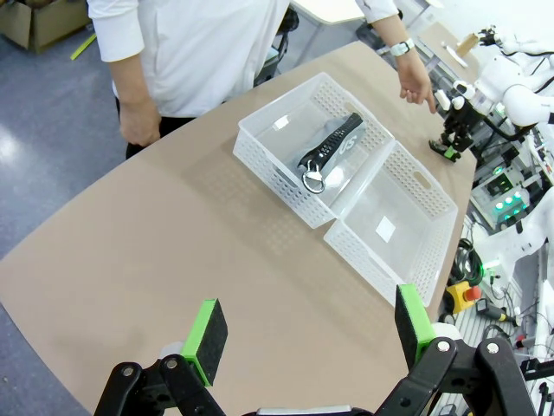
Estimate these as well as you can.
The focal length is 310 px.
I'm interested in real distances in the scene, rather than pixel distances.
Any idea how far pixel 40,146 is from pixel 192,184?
About 131.6 centimetres
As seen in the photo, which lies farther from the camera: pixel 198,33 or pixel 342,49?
Pixel 342,49
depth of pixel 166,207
About 43.7 centimetres
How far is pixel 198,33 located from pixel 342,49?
About 57.0 centimetres
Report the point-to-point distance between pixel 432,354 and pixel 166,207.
About 41.5 centimetres
